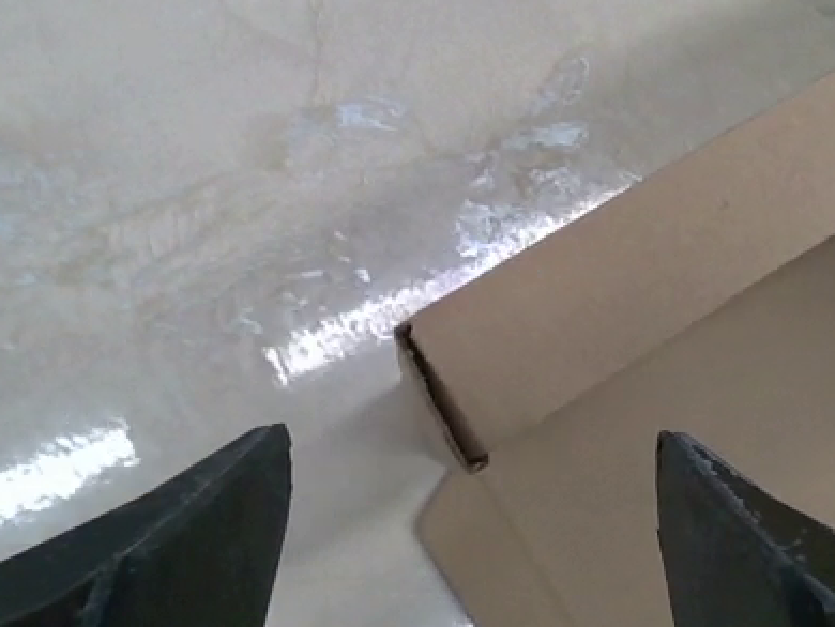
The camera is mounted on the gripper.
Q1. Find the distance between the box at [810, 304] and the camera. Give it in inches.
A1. around 12.9 inches

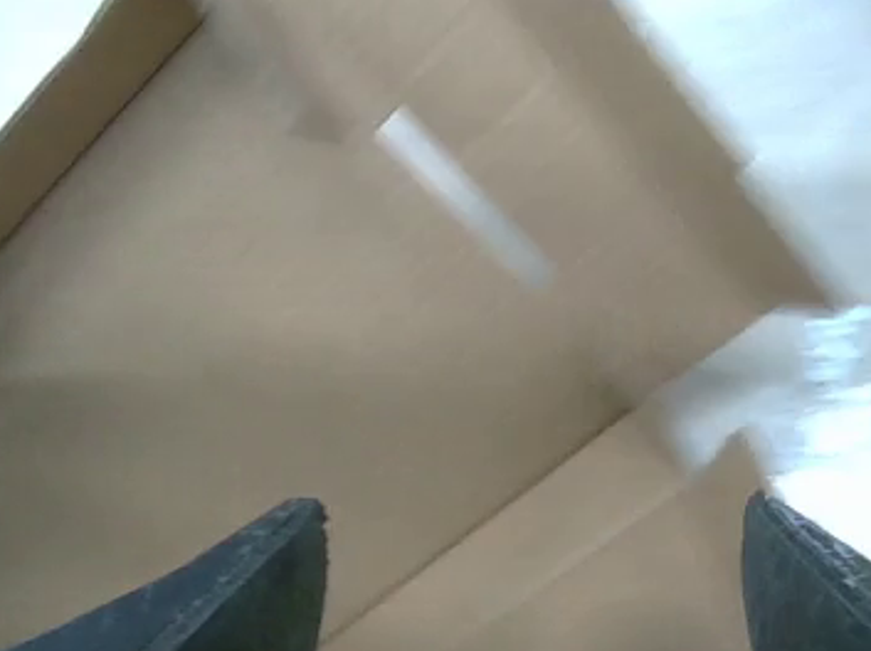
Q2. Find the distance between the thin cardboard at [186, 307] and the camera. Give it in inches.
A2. around 8.8 inches

